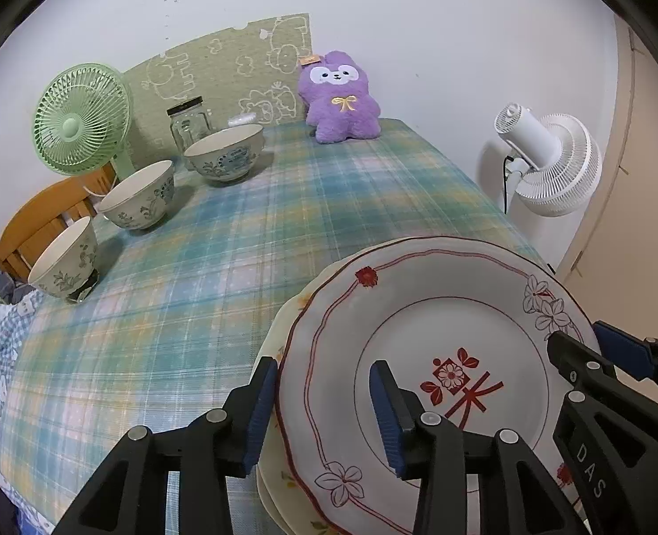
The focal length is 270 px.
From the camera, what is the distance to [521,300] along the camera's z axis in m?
0.136

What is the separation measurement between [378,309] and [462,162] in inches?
27.27

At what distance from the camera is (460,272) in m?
0.154

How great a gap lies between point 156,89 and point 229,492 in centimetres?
71.4

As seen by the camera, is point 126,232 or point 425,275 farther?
point 126,232

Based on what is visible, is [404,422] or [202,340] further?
[202,340]

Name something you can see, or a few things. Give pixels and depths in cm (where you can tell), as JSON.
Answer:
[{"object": "red motif", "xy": [452, 377], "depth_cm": 12.6}, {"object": "purple plush toy", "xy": [341, 98], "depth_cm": 41.6}, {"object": "wooden chair", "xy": [40, 216]}, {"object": "checked cloth", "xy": [231, 259], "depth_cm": 25.2}, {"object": "green fan", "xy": [81, 120]}, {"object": "glass jar", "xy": [189, 122]}]

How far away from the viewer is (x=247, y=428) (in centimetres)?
6.8

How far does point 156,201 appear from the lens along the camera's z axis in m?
0.294

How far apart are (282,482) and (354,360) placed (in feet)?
0.229

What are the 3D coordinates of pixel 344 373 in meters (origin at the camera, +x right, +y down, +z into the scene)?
(0.008, 0.051, 0.124)

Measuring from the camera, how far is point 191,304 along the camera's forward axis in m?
0.217

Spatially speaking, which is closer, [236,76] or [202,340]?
[202,340]

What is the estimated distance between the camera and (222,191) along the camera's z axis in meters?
0.368

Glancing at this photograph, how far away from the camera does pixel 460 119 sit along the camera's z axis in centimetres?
56.9

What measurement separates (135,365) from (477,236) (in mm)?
337

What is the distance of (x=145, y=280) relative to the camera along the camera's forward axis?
250mm

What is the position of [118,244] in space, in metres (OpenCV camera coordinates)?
(-0.314, -0.043, 0.319)
